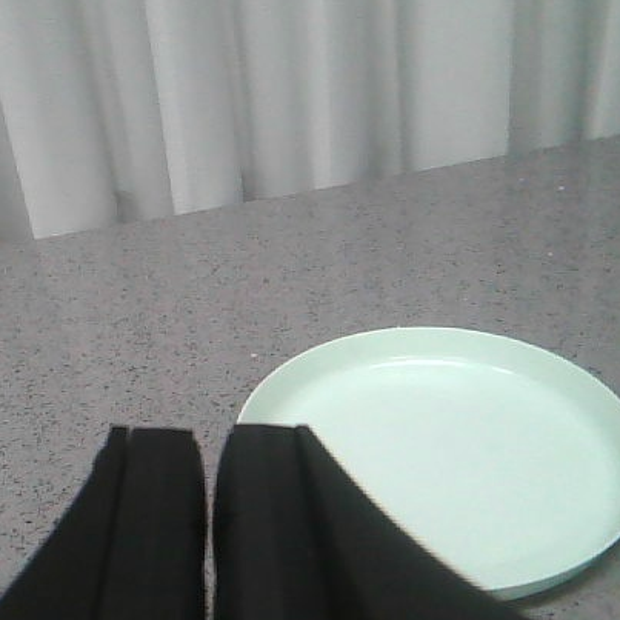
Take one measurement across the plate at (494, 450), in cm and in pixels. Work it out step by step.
Actual size ≈ 17.7 cm
Edge pixels: (333, 341), (617, 538)
Apparent size = √((617 − 333)² + (538 − 341)²) = 346 px
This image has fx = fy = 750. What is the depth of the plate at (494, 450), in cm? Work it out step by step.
Distance = focal length × actual size ÷ apparent size = 750 × 17.7 ÷ 346 = 38.4 cm
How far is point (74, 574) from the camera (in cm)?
7.8
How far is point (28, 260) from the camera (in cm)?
65.6
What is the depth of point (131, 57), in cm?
66.2
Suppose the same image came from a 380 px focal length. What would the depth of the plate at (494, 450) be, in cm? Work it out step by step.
Distance = focal length × actual size ÷ apparent size = 380 × 17.7 ÷ 346 = 19.4 cm
